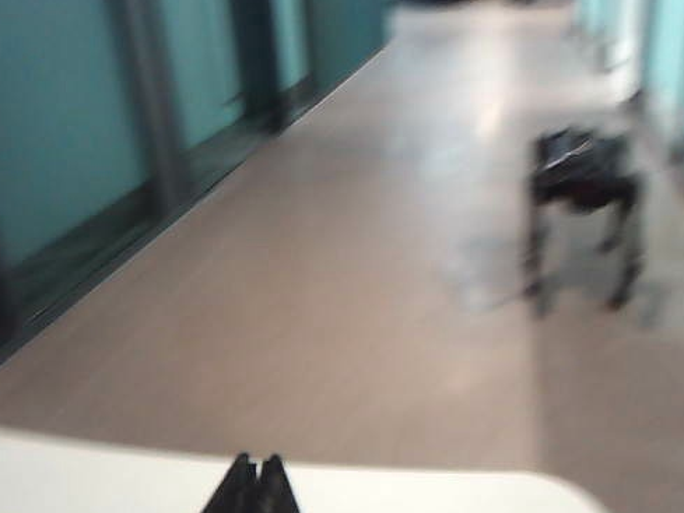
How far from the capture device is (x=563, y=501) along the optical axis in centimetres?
43.5

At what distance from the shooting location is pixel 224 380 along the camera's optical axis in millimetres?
1807

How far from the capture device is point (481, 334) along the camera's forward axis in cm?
195.7

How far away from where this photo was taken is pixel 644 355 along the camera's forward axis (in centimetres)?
183.1

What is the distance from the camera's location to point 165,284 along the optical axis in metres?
2.351

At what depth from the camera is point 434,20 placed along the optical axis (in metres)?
7.353

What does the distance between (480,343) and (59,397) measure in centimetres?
121.4

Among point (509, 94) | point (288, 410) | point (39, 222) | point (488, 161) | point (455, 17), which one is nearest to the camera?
point (288, 410)

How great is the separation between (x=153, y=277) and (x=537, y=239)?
1404 mm

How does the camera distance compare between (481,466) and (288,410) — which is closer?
(481,466)

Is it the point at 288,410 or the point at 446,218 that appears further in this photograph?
the point at 446,218

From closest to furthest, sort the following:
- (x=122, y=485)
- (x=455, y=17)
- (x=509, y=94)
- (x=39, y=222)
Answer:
(x=122, y=485) < (x=39, y=222) < (x=509, y=94) < (x=455, y=17)

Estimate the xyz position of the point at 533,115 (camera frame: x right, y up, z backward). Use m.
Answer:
(1.273, 0.941, -4.257)

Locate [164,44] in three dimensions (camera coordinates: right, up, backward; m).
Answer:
(-0.787, 0.943, -2.774)

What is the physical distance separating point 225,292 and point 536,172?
3.721 feet

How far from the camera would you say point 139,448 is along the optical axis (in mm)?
1574

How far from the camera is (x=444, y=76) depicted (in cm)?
538.0

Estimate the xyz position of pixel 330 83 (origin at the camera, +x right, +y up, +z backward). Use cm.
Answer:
(-9.0, 140.0, -508.5)

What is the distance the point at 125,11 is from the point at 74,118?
55.1 centimetres

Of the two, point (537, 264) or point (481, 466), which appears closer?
point (481, 466)

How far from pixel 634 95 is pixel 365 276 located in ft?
8.940

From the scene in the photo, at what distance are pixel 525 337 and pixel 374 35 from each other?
4.795 meters

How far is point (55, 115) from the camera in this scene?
2134 mm
